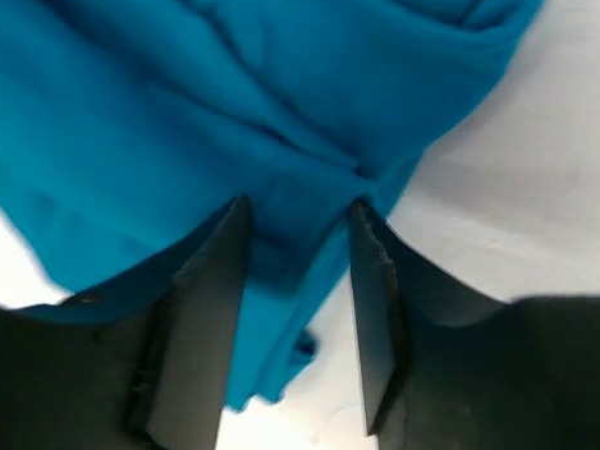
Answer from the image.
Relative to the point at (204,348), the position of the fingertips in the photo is higher.
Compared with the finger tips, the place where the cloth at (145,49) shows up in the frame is higher.
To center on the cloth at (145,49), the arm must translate left.
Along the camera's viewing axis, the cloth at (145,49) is 173 millimeters out.
